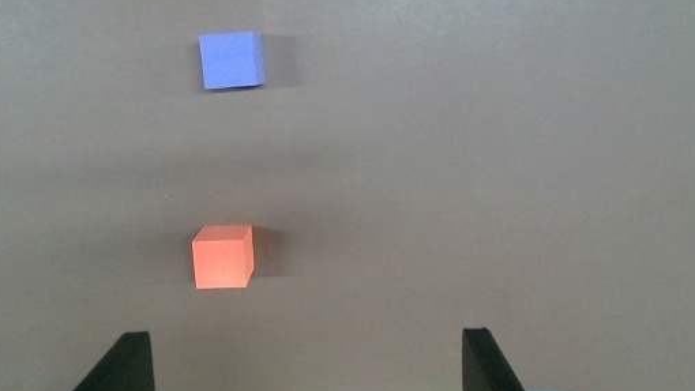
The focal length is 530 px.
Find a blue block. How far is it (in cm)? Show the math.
Position in the image: (232, 56)
Opposite edges: (202, 62), (262, 57)
Apparent size = √((262 − 202)² + (62 − 57)²) = 60 px
Real size ≈ 6.8 cm
Distance = focal length × real size ÷ apparent size = 530 × 6.8 ÷ 60 = 60.1 cm
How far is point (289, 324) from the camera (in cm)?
71.4
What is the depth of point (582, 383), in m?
0.720
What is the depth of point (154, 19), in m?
0.644
